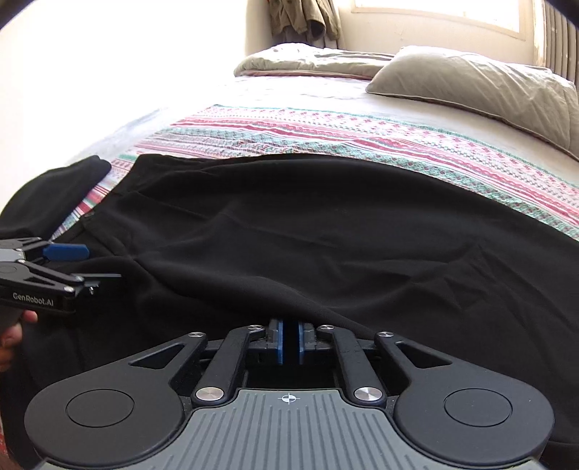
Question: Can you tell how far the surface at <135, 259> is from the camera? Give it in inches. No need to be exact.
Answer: 7 inches

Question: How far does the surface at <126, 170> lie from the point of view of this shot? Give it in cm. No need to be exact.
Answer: 44 centimeters

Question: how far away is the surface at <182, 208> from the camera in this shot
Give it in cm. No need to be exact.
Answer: 28 centimeters

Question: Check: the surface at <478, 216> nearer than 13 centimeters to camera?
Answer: Nope

